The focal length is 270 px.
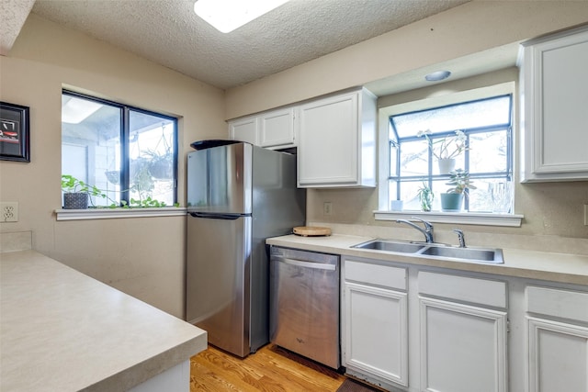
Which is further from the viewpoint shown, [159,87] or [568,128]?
[159,87]

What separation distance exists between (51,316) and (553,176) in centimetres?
226

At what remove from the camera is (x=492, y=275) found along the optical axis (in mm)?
1380

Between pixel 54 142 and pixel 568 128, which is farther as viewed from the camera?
pixel 54 142

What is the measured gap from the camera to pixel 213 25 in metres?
1.63

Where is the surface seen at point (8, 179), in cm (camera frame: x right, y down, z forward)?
(-174, -10, 165)

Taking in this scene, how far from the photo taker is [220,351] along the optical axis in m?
2.20

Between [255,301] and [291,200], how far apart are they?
92 centimetres

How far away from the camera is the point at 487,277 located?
1389 mm

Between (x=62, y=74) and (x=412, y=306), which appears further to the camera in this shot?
(x=62, y=74)

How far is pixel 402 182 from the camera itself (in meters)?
2.43

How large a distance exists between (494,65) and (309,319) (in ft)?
7.12

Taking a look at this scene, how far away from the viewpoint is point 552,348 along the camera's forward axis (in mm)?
1250

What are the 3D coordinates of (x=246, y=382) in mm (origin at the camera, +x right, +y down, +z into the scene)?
(-314, 1239, 1803)

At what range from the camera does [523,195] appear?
1785 millimetres

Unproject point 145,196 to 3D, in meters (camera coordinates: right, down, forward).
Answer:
(-1.34, 0.00, 2.45)

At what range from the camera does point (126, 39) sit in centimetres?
205

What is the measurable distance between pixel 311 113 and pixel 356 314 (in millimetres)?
1635

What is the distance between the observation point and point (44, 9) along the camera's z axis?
1722mm

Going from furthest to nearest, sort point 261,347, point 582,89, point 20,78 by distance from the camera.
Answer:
point 261,347, point 20,78, point 582,89

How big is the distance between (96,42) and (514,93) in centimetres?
306

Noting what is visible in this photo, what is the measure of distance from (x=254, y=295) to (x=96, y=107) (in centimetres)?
196

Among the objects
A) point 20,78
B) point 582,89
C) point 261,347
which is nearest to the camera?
point 582,89
